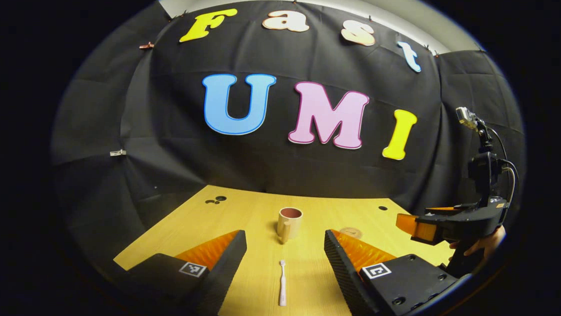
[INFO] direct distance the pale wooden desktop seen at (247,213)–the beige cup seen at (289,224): 24.7 centimetres
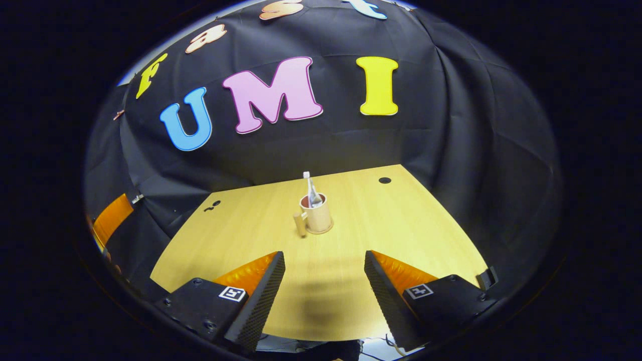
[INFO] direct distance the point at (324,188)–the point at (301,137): 26.2 centimetres
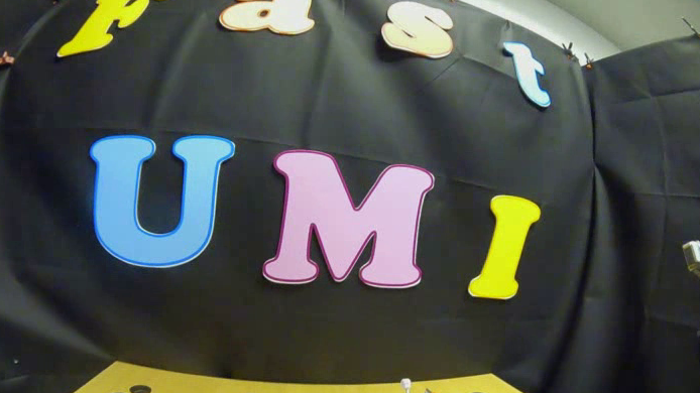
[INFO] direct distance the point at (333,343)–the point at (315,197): 36.6 centimetres
